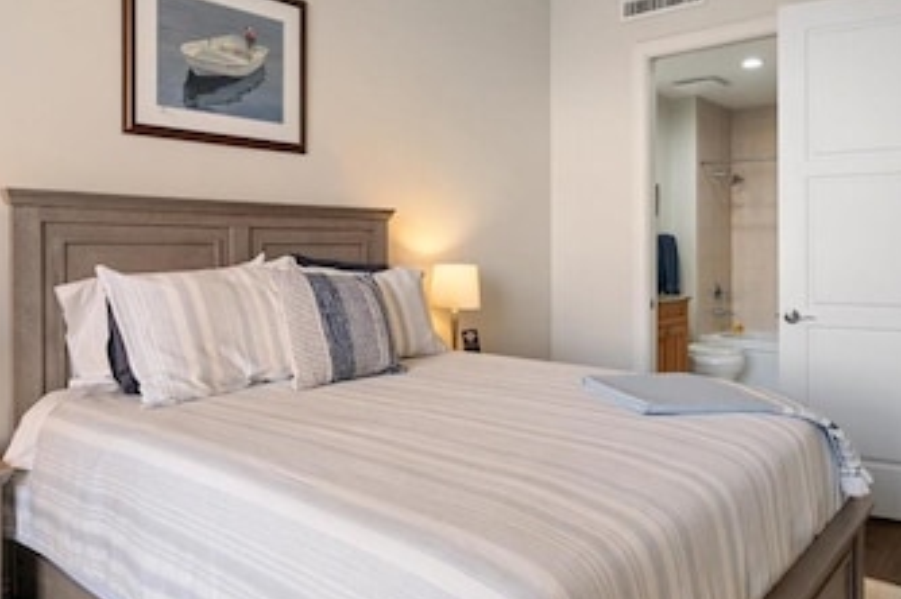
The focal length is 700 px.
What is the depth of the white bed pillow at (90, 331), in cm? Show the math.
Edge pixels: (78, 280), (94, 386)
True span ≈ 33.3 cm
Span in pixels = √((94 − 78)² + (386 − 280)²) = 107 px
Distance from the camera = focal length × true span / span in pixels = 700 × 33.3 / 107 = 217.9 cm
